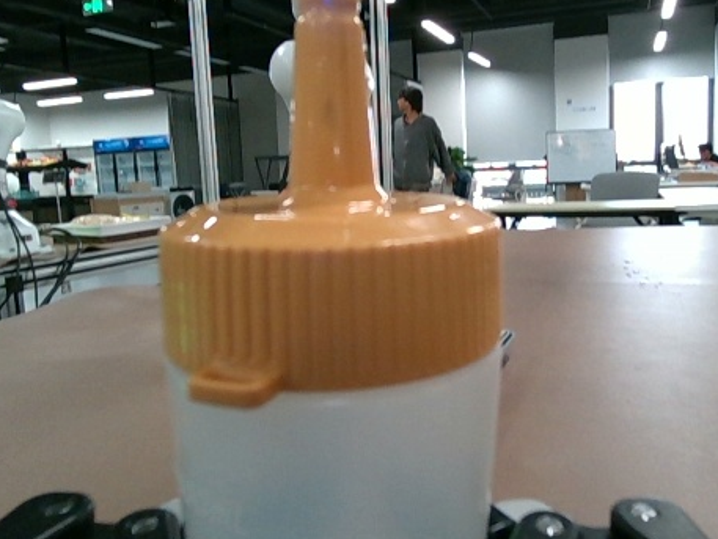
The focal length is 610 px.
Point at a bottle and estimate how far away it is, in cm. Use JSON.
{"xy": [333, 308], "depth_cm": 7.2}
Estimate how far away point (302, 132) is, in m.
0.088
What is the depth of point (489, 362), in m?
0.087
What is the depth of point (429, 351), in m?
0.076
